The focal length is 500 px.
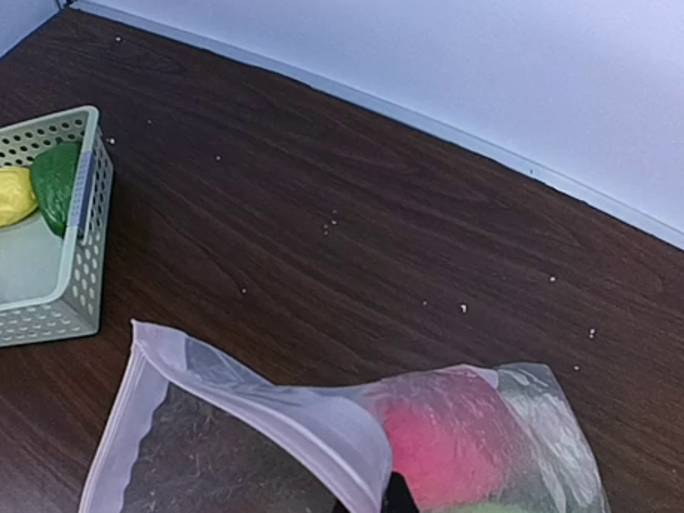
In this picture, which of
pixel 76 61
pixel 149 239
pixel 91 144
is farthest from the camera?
pixel 76 61

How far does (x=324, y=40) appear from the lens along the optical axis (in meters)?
0.516

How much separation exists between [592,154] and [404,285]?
8.91 inches

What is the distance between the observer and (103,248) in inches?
17.06

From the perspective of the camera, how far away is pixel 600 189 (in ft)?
1.511

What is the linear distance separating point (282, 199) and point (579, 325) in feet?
0.941

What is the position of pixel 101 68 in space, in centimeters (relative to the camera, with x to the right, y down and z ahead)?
(-32.4, -24.4, 58.7)

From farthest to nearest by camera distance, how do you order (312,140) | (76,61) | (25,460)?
(76,61) > (312,140) > (25,460)

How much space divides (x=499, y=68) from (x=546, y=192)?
0.127m

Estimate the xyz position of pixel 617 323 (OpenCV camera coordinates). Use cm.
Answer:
(23.5, 6.1, 38.4)

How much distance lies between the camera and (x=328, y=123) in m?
0.511

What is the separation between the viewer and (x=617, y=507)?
0.308m

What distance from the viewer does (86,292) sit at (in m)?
0.384

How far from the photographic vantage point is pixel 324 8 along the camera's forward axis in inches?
18.86

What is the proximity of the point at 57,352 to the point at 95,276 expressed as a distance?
77mm

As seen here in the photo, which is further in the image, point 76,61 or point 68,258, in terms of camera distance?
point 76,61

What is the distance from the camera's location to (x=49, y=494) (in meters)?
0.329

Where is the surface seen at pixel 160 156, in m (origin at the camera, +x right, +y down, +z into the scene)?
(-0.191, -0.103, 0.498)

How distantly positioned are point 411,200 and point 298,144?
13.0 centimetres

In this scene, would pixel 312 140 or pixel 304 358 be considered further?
pixel 312 140

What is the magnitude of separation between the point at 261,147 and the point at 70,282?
0.237 m

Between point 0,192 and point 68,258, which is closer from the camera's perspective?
point 68,258

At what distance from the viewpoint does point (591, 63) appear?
0.366 meters
